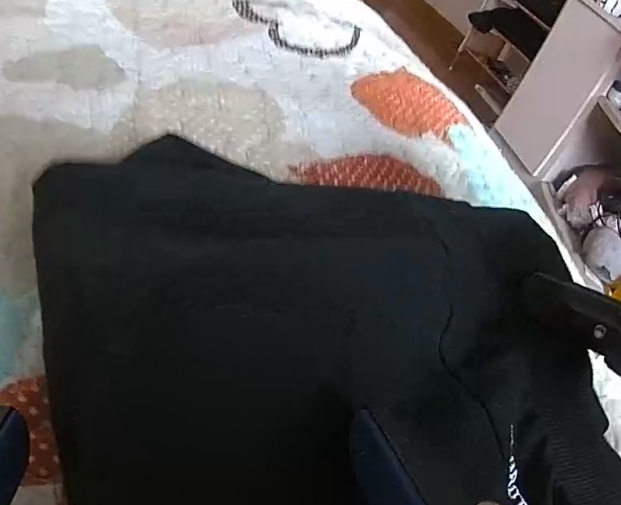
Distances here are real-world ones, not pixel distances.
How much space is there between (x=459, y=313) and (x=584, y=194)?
1472mm

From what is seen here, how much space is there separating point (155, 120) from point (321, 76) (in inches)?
5.42

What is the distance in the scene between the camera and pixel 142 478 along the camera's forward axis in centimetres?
10.1

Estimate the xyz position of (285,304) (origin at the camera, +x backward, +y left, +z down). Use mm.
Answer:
(-139, 7, 14)

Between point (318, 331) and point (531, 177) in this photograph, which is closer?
point (318, 331)

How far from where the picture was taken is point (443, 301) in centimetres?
16.6

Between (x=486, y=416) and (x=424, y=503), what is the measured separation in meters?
0.078

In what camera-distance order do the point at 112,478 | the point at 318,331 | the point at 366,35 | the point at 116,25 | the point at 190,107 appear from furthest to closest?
the point at 366,35 → the point at 116,25 → the point at 190,107 → the point at 318,331 → the point at 112,478

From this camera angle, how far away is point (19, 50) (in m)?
0.243

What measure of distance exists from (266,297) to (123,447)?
0.184ft

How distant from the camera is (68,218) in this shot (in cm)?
14.3

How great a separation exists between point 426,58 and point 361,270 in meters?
2.273

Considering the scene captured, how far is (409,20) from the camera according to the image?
2.534 metres

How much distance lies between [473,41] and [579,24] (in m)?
0.852

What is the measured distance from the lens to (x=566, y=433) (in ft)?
0.501

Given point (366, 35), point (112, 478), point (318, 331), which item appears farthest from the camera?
point (366, 35)

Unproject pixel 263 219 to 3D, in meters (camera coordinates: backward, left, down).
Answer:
(-0.161, 0.015, -0.011)

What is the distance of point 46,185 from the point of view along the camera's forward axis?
0.158 meters

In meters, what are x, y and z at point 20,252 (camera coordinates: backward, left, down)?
(-0.159, 0.103, -0.001)

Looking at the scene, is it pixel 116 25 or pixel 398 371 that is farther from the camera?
pixel 116 25

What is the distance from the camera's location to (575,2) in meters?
1.292

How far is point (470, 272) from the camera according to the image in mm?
181

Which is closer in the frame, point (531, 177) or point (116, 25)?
point (116, 25)
